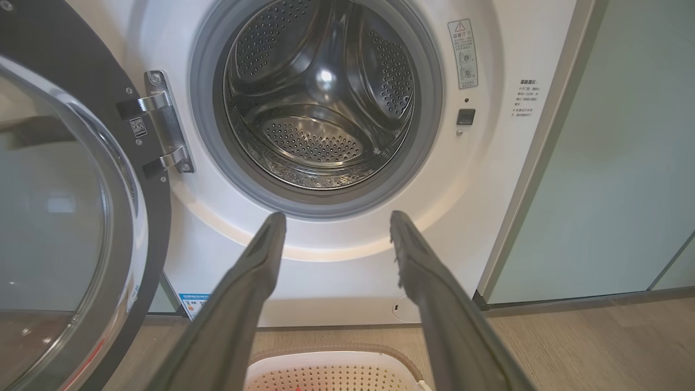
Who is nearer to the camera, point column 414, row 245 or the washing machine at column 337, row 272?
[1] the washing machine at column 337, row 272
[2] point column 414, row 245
[2]
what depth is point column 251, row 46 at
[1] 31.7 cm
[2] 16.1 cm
[1]
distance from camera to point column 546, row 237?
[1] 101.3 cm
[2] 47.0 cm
[2]
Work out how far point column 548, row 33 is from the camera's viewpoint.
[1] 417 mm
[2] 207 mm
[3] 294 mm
[3]
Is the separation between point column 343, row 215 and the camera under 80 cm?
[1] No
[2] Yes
[2]
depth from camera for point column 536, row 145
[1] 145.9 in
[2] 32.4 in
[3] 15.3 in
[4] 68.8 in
[3]
